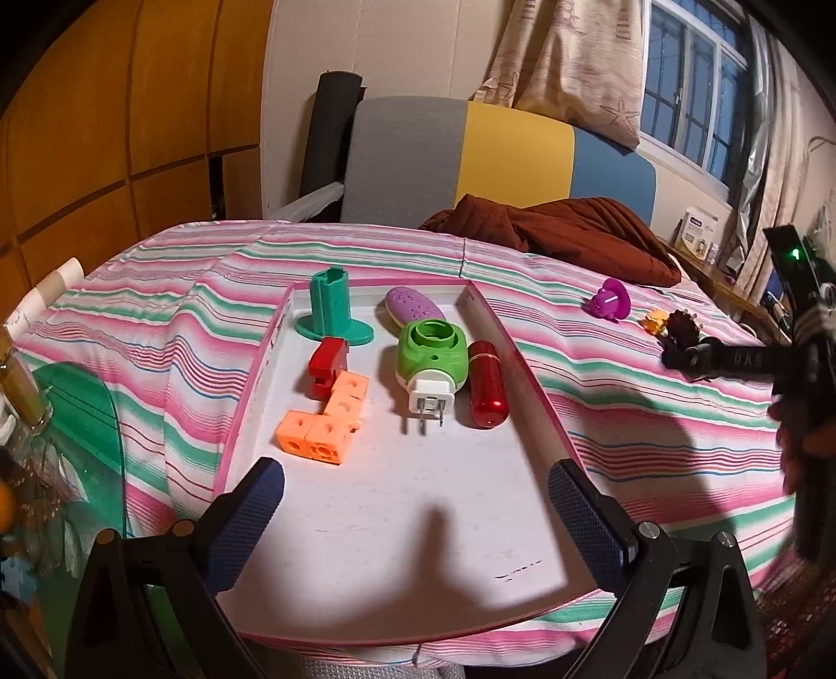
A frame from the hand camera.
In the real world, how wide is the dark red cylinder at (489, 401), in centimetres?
2.3cm.
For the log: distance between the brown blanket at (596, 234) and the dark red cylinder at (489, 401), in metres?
0.535m.
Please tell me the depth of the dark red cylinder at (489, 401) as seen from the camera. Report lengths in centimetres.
19.9cm.
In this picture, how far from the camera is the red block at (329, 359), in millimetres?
206mm.
